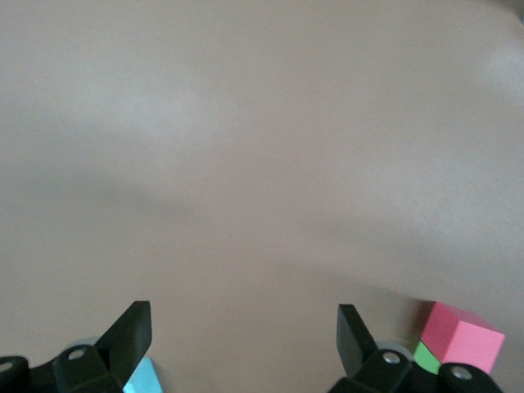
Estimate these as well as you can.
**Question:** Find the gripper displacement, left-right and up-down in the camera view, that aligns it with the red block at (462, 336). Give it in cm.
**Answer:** The offset is 24.5 centimeters right and 11.8 centimeters down.

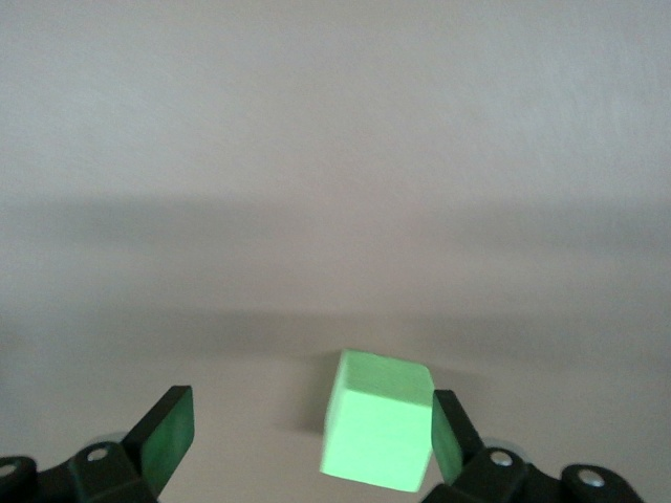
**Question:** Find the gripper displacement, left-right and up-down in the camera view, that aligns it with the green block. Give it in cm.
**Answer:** The offset is 3.4 centimeters right and 4.8 centimeters down.

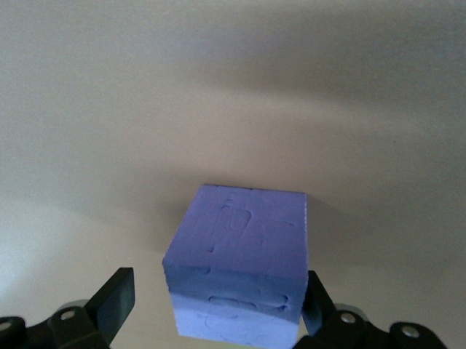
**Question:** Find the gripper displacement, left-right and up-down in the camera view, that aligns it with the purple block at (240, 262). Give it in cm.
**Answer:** The offset is 1.3 centimeters right and 3.2 centimeters up.

